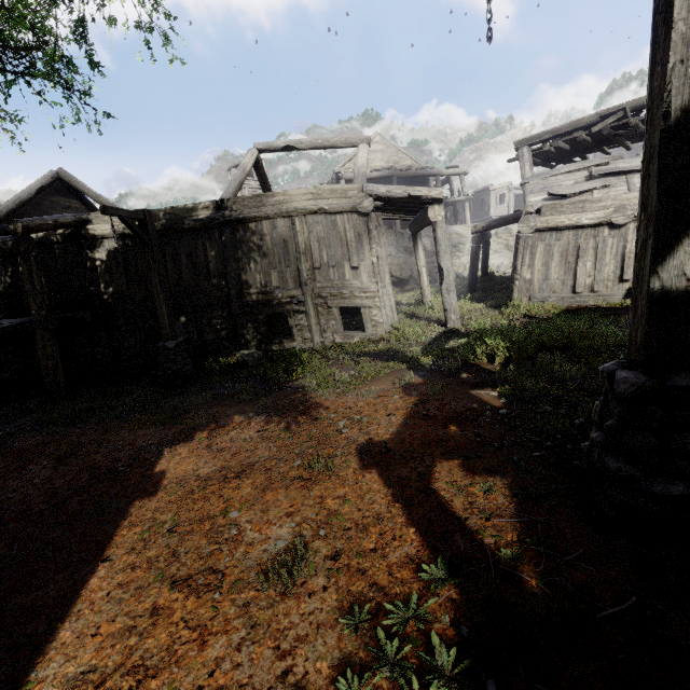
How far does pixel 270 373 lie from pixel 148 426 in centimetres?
288

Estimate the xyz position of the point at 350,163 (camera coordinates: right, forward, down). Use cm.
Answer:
(53, 3097, -1631)

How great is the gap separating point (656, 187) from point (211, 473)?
5.52 m

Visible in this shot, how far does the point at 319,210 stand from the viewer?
1079cm

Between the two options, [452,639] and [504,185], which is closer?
[452,639]

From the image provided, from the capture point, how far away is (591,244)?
10773mm

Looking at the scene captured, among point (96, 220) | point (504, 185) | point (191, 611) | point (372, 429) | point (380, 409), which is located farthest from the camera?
point (504, 185)

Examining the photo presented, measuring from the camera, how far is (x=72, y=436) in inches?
282

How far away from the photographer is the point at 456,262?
28016 mm

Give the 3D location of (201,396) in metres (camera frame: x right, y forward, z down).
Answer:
(-3.51, 8.41, 1.25)

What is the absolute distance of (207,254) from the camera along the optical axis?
37.1 ft

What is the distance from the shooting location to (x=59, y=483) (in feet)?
17.2

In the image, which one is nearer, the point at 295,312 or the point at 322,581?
the point at 322,581

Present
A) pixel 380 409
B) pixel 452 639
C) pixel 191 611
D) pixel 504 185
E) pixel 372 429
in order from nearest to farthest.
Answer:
pixel 452 639 < pixel 191 611 < pixel 372 429 < pixel 380 409 < pixel 504 185

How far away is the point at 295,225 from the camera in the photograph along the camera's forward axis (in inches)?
427

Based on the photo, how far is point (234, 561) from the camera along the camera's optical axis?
319 centimetres

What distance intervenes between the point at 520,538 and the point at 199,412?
6.35 metres

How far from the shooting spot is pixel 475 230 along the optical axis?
16.3m

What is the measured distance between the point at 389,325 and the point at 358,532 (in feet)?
27.5

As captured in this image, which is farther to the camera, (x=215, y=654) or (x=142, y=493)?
(x=142, y=493)

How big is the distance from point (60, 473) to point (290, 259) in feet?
26.0

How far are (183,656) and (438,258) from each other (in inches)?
416

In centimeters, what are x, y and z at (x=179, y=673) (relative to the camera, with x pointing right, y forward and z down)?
(-109, 228, 217)
